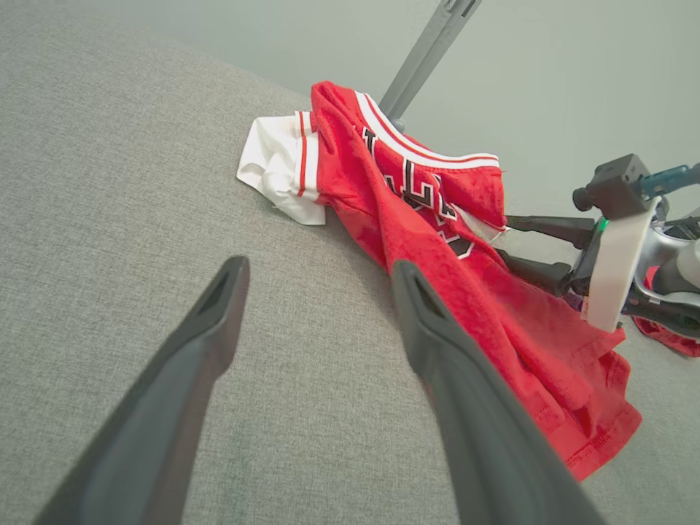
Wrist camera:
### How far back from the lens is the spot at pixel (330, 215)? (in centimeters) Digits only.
29.1

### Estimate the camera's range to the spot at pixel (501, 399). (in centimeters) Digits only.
6.9

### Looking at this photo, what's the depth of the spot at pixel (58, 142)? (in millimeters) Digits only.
211

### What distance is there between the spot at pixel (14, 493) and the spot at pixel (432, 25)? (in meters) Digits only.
0.766

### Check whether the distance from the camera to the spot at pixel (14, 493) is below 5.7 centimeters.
No.

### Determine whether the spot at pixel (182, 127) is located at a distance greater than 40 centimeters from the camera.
No.

